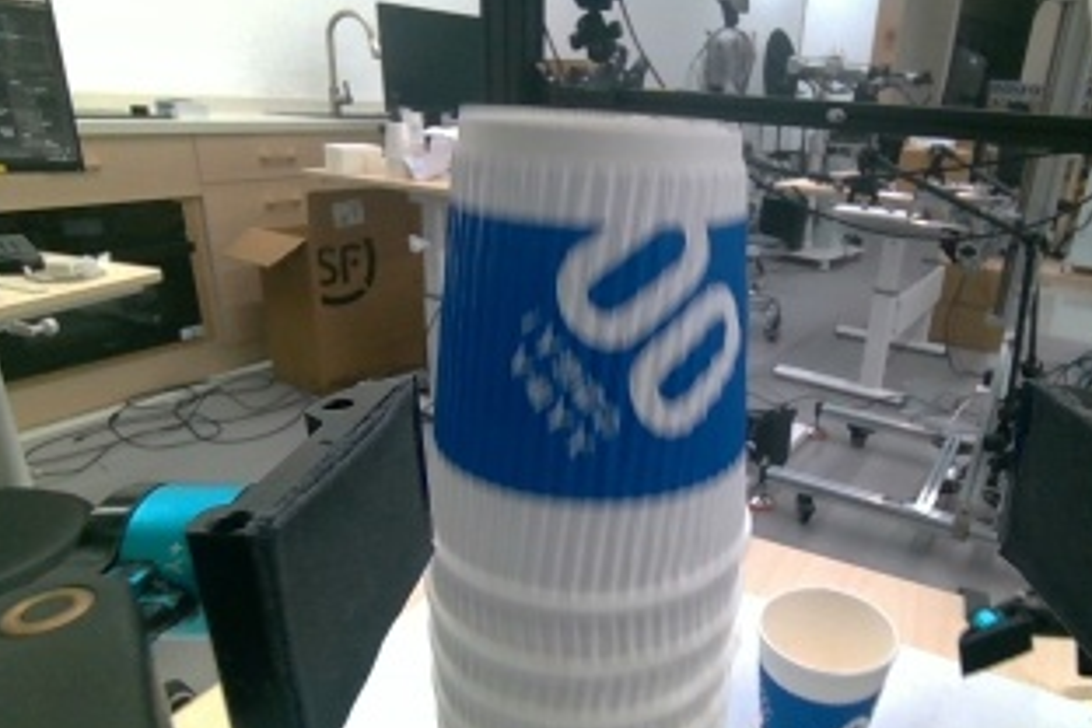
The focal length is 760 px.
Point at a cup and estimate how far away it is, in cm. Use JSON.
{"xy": [831, 642], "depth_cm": 45.8}
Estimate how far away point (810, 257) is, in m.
4.689
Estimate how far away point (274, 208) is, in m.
2.632
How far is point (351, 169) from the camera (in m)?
2.159
